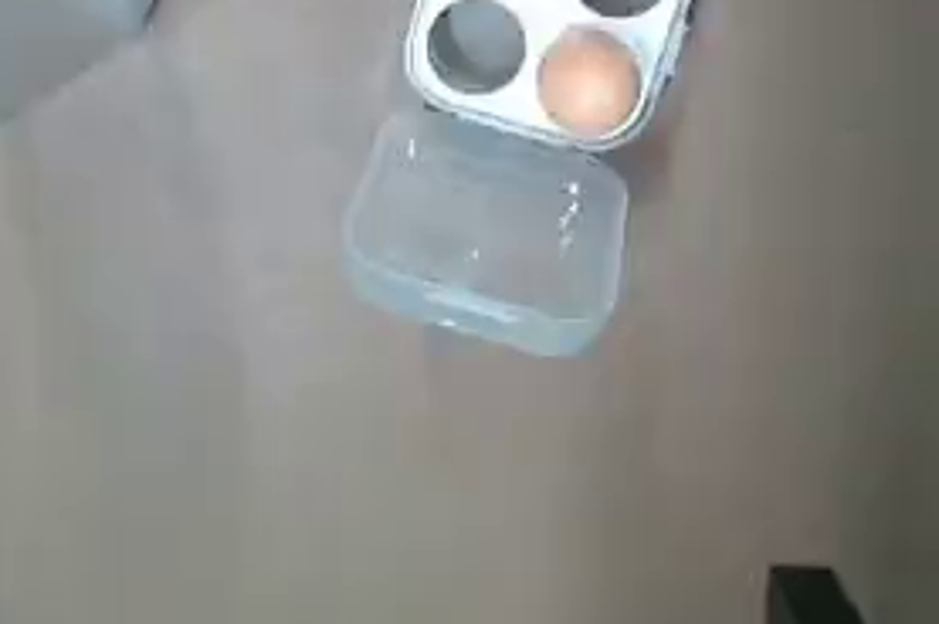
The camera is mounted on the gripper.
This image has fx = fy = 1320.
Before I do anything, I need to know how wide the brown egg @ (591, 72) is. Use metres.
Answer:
0.040 m
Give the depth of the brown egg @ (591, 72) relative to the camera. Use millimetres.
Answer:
515 mm
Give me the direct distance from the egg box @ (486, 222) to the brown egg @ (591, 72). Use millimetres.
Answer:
71 mm
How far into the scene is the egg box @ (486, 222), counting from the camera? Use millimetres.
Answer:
511 mm
